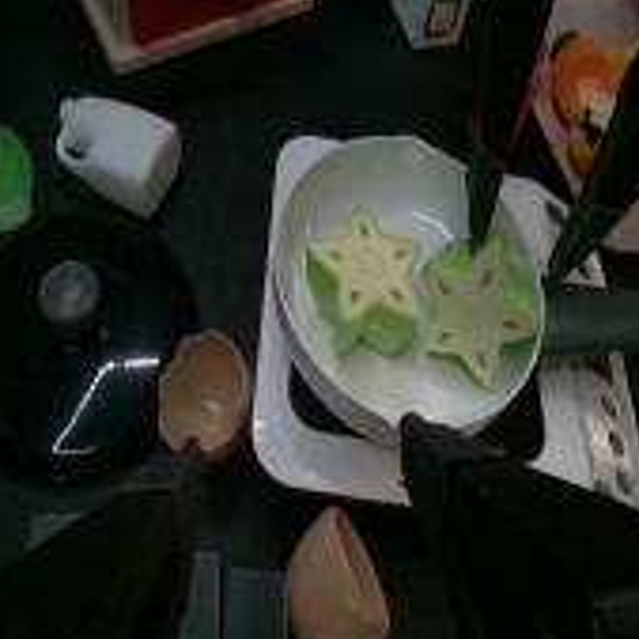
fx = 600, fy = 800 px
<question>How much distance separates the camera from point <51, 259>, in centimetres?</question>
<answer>28.3</answer>
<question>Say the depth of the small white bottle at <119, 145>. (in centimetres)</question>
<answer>30.1</answer>
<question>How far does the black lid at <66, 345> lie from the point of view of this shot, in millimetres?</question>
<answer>262</answer>
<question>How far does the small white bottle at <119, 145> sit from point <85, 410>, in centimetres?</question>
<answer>10.8</answer>
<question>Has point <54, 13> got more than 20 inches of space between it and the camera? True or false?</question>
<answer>false</answer>
